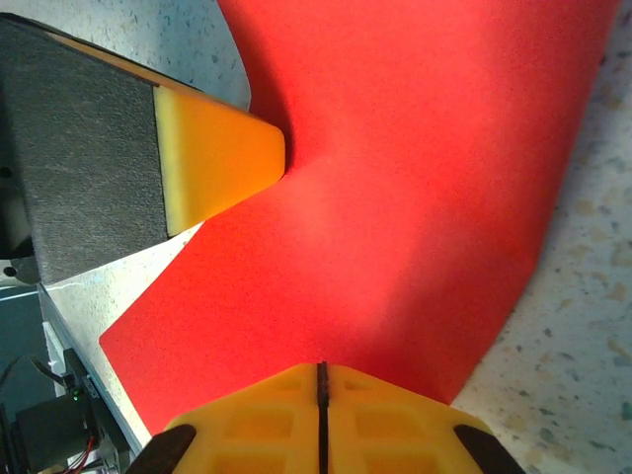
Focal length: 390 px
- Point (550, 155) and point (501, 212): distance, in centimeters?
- Point (550, 155) and point (501, 212) sit about 1.3 centimeters from each other.
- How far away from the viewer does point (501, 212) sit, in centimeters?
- The camera sees point (501, 212) at a depth of 7.4 centimeters.
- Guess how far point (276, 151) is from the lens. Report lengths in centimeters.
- Point (276, 151) lies at roughly 10.8 centimeters from the camera.
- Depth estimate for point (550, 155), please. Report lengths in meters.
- The z-distance from the camera to point (550, 155) is 0.067 meters.
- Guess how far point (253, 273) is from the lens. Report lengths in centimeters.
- The camera is separated from point (253, 273) by 13.3 centimeters.
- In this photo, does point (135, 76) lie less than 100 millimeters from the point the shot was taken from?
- Yes
